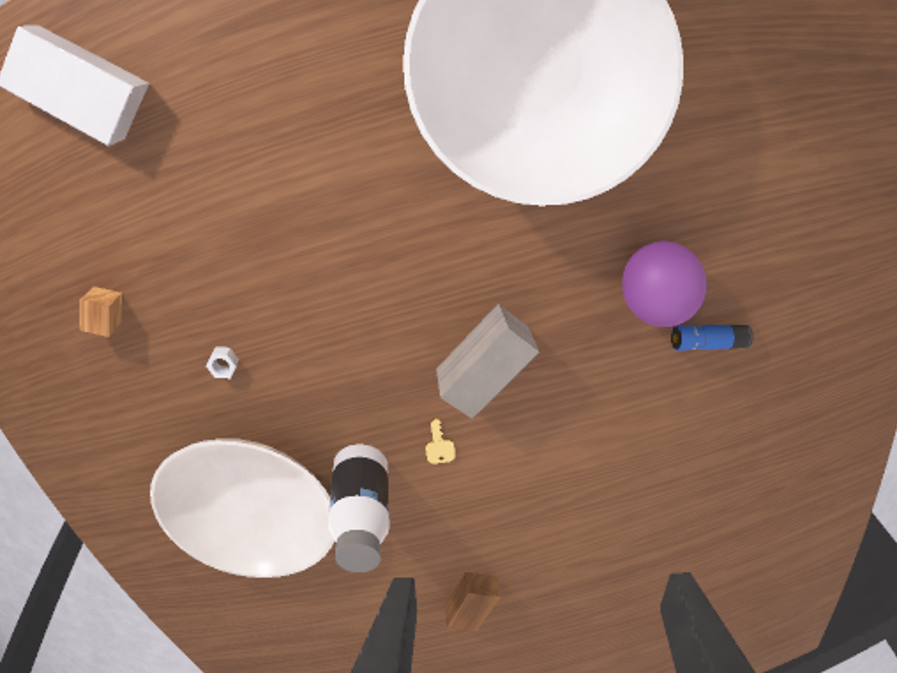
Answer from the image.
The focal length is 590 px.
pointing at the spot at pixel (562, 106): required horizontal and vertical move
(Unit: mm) 31 mm right, then 113 mm up
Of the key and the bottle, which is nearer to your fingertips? The bottle
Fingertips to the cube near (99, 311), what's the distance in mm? 338 mm
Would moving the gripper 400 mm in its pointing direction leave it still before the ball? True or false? False
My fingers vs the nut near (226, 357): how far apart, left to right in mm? 191 mm left
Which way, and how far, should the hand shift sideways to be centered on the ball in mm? 95 mm right
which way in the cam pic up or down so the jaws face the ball Up
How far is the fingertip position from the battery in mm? 320 mm
